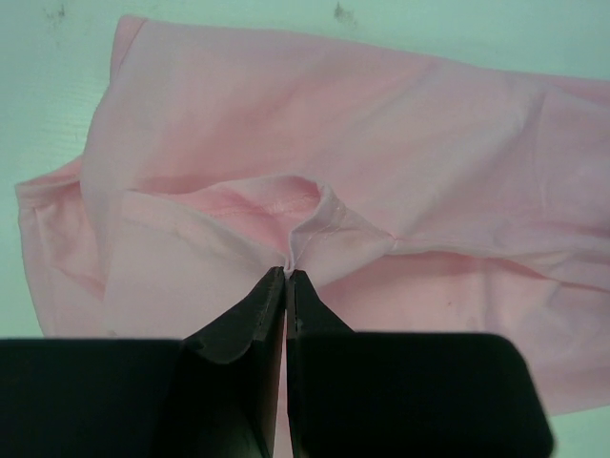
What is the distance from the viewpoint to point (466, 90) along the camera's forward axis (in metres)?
0.27

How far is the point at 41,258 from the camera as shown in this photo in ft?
0.77

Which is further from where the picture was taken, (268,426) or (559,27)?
(559,27)

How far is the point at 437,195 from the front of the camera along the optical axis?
25.4cm

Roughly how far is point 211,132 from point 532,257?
246 millimetres

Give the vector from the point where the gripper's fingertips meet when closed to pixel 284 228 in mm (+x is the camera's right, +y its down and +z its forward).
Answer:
(-5, -21, 87)

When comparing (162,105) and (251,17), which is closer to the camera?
(162,105)

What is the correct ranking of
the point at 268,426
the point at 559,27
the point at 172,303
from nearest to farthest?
the point at 268,426, the point at 172,303, the point at 559,27

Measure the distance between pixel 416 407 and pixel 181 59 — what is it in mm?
263

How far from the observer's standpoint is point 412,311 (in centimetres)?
27.2

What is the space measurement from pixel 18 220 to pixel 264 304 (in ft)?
0.70

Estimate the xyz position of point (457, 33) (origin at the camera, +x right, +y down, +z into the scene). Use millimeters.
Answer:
(122, -158, 289)

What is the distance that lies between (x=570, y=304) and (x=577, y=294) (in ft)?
0.03

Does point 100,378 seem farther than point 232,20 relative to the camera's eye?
No

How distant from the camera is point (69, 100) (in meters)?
0.24

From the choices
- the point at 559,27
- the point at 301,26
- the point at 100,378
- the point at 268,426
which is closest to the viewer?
the point at 100,378

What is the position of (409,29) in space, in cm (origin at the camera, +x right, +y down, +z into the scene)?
(8.3, -15.8, 28.3)

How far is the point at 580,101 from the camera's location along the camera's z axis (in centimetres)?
28.4

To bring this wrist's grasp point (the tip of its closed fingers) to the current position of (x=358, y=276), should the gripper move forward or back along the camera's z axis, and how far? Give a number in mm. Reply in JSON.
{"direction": "forward", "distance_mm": 114}

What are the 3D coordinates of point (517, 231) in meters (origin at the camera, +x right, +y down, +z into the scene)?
(0.160, -0.003, 0.274)

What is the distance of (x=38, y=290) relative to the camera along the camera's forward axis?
23.2cm

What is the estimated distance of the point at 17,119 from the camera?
9.30 inches

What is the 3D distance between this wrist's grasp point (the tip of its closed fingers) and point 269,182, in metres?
0.10

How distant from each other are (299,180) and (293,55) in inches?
3.60

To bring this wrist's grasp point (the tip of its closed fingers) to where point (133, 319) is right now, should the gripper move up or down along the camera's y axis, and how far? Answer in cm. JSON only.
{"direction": "down", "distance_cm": 3.5}

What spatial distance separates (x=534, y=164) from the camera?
0.28 m

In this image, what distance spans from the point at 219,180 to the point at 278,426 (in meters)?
0.20
